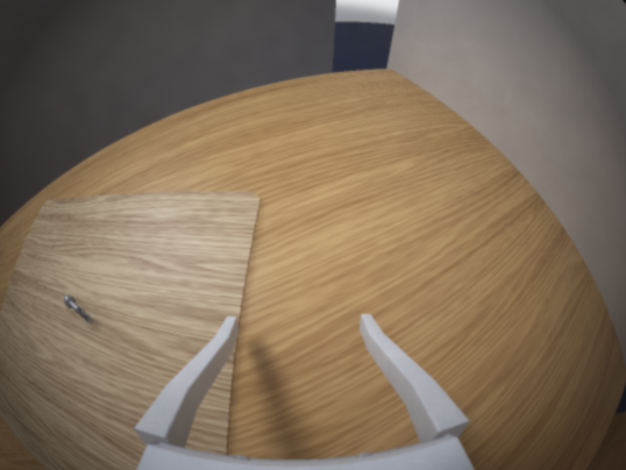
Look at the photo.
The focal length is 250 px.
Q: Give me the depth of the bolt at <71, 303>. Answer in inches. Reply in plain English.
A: The depth is 5.3 inches.
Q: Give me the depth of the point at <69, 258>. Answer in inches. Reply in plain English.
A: The depth is 6.5 inches.
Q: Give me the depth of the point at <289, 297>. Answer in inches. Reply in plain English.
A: The depth is 6.4 inches.
